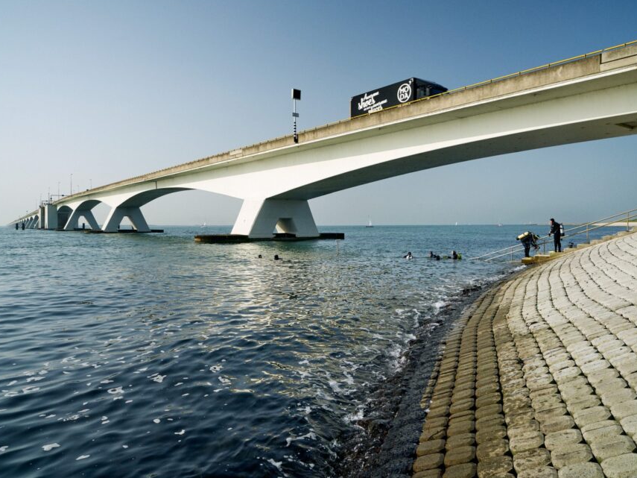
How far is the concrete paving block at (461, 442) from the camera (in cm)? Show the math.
Opposite edges: (445, 444), (475, 438)
Physical size ≈ 33.2 cm
Size in pixels = √((475 − 445)² + (444 − 438)²) = 31 px
Focal length ≈ 380 px
Depth = focal length × physical size / size in pixels = 380 × 33.2 / 31 = 407.0 cm
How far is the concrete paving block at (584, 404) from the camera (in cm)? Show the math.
Opposite edges: (567, 408), (596, 398)
Physical size ≈ 35.6 cm
Size in pixels = √((596 − 567)² + (408 − 398)²) = 31 px
Depth = focal length × physical size / size in pixels = 380 × 35.6 / 31 = 436.4 cm
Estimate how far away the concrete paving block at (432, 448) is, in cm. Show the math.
Opposite edges: (416, 450), (445, 444)
Physical size ≈ 33.2 cm
Size in pixels = √((445 − 416)² + (450 − 444)²) = 30 px
Depth = focal length × physical size / size in pixels = 380 × 33.2 / 30 = 420.5 cm
